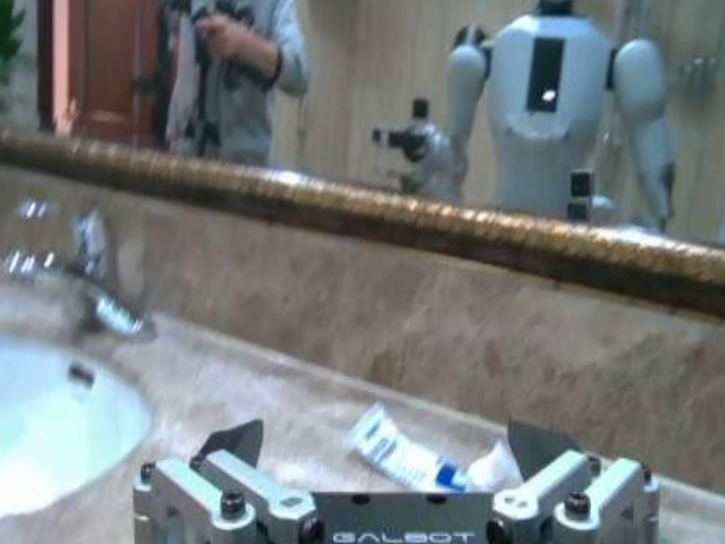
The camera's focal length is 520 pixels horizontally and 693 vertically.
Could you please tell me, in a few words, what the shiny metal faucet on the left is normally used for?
Running water for washing

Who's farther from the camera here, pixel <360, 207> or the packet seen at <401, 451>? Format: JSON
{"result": "pixel <360, 207>"}

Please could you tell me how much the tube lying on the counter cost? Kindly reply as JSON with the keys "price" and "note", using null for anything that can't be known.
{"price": null, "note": "I can't tell the price of the tube from the photo."}

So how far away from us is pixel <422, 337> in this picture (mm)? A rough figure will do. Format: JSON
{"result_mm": 591}

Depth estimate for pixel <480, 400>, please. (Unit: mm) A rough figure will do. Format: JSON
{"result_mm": 571}

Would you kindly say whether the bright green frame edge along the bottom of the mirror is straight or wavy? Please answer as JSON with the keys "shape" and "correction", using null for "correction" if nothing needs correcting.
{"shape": "straight", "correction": "The frame edge is gold-brown, not bright green."}

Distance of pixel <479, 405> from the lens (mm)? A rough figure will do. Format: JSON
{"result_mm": 572}

